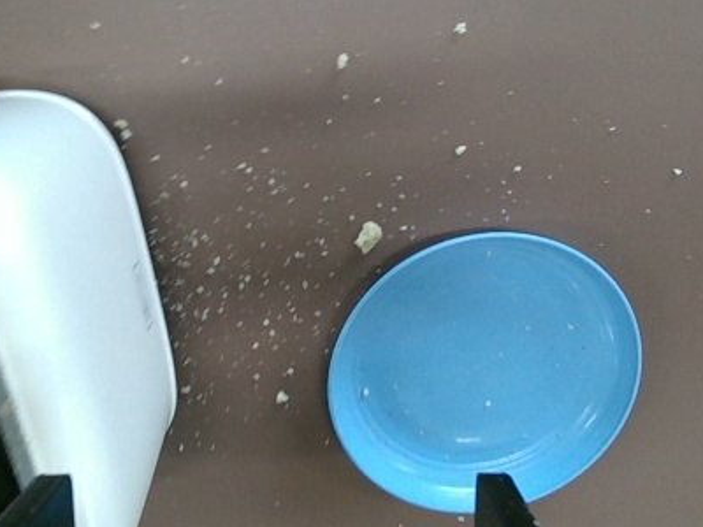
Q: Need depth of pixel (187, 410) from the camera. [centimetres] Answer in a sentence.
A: The range from the camera to pixel (187, 410) is 44.5 centimetres.
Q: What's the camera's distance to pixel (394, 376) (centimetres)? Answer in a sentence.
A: Along the camera's viewing axis, pixel (394, 376) is 44.5 centimetres out.
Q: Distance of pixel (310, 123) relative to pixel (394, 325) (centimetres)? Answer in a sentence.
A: Taking depth into account, pixel (394, 325) and pixel (310, 123) are 13.5 centimetres apart.
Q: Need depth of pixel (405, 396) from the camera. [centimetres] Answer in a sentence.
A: Looking through the camera, pixel (405, 396) is about 45.1 centimetres away.
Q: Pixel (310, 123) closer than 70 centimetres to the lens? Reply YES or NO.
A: YES
